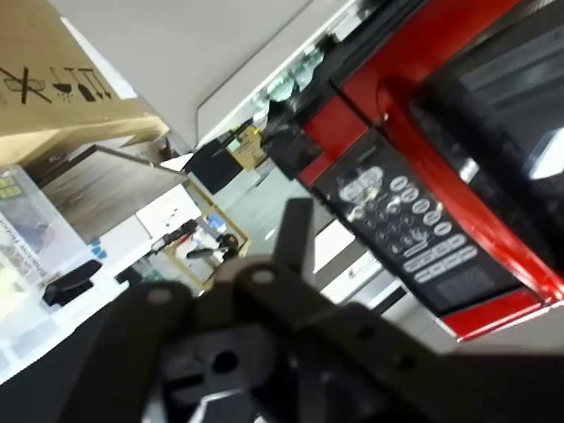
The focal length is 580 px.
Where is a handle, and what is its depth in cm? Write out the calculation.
Pixel: (472, 213)
Edges: (378, 87), (554, 300)
Apparent size = √((554 − 378)² + (300 − 87)²) = 276 px
True size ≈ 20.7 cm
Depth = focal length × true size ÷ apparent size = 580 × 20.7 ÷ 276 = 43.5 cm
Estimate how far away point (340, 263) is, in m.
4.740
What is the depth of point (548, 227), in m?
0.442
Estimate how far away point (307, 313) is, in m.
0.100
